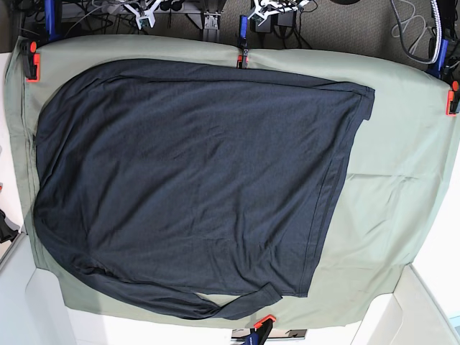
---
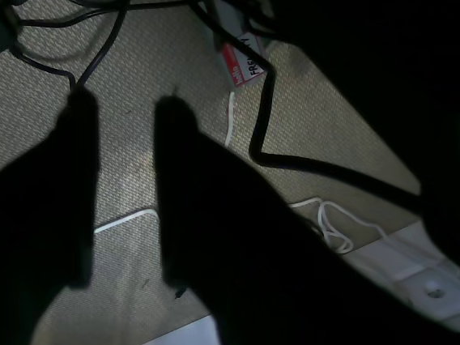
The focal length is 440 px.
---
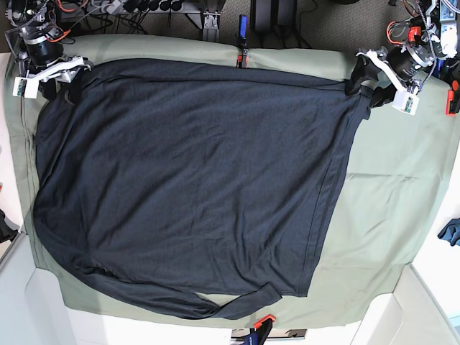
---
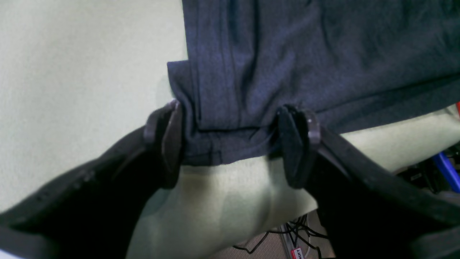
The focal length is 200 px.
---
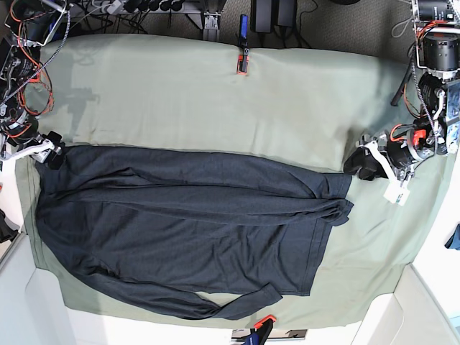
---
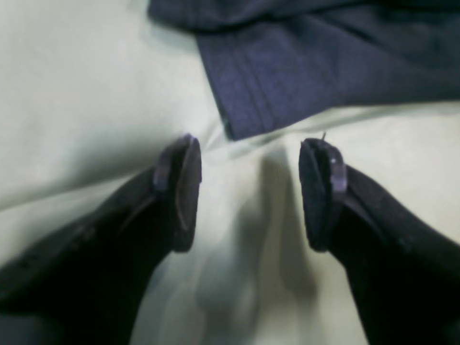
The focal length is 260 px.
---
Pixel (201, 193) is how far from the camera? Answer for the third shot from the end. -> 11.0 centimetres
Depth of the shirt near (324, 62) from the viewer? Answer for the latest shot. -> 13.5 centimetres
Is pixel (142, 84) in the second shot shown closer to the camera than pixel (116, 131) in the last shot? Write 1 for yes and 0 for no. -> 0
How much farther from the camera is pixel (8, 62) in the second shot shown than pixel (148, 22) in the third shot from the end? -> 42.6 centimetres
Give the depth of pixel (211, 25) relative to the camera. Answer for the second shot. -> 61.0 centimetres
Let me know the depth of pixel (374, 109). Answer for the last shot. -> 15.0 centimetres
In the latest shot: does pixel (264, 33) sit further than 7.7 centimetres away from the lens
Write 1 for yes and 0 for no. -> 1
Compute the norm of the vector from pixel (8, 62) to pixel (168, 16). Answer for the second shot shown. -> 22.6 centimetres
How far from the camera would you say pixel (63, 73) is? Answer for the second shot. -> 57.7 centimetres
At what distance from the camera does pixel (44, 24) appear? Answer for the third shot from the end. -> 10.5 centimetres
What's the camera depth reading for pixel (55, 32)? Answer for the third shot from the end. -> 10.5 centimetres
